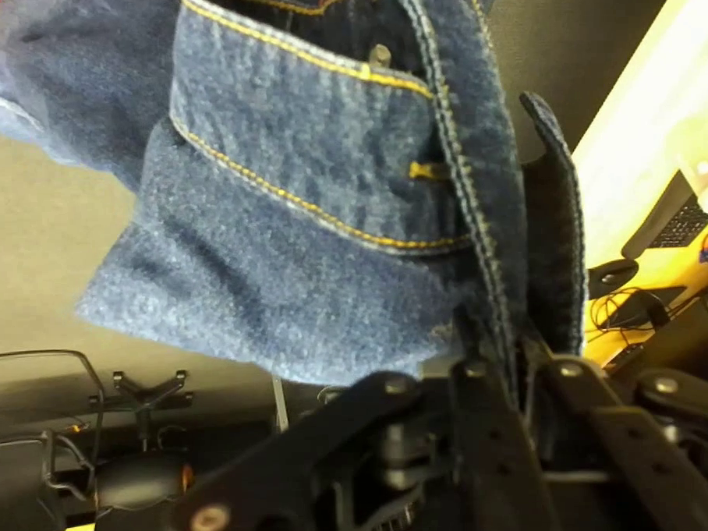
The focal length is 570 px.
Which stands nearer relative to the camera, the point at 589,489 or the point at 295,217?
the point at 589,489

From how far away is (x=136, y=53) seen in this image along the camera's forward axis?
0.209 metres

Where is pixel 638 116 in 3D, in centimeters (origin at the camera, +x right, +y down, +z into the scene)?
(57.0, -29.8, 112.2)

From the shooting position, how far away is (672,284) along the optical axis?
176.3 cm

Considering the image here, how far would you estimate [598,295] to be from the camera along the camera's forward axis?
1.678m

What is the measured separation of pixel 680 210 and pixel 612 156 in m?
0.352

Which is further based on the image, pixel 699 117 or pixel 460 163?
pixel 699 117

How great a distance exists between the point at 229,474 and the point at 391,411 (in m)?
0.033

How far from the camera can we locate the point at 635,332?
1931 mm

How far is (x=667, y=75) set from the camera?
1.043 meters

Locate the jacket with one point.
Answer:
[317, 185]

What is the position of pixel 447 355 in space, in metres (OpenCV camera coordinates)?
(0.026, 0.025, 0.154)

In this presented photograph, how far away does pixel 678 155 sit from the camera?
115.7 cm

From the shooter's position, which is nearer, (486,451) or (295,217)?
(486,451)

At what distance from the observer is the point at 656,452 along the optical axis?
0.090 meters

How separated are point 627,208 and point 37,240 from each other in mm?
1769

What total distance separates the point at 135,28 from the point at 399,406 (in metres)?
0.172

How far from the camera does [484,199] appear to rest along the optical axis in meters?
0.141
